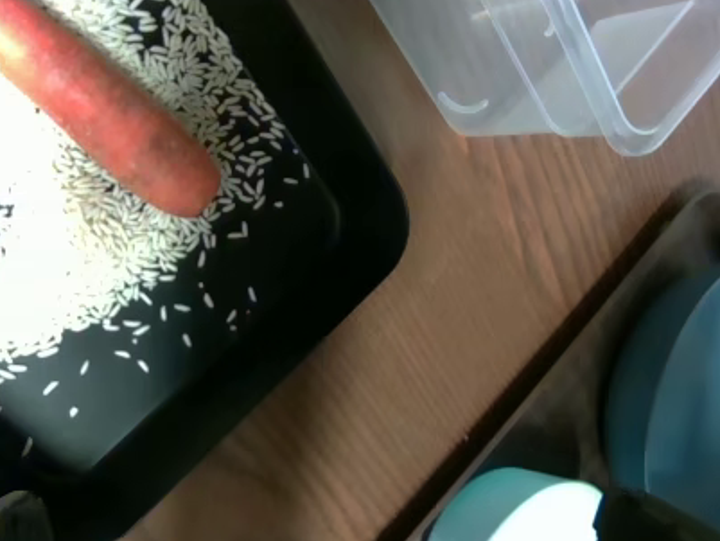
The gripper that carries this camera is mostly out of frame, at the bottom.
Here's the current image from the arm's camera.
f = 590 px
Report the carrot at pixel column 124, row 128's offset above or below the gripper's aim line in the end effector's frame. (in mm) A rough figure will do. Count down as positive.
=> -44
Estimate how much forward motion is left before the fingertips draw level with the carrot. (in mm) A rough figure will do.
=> 126
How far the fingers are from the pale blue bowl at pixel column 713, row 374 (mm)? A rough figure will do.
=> 445
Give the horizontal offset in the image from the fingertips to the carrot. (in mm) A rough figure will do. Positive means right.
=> -65
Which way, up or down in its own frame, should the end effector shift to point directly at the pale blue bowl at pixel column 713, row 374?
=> down
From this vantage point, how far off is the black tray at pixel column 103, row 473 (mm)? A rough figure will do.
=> 231
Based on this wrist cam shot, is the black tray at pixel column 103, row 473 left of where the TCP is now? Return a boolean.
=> True
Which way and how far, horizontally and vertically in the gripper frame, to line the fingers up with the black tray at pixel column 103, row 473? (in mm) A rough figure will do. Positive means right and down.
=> [-88, 85]
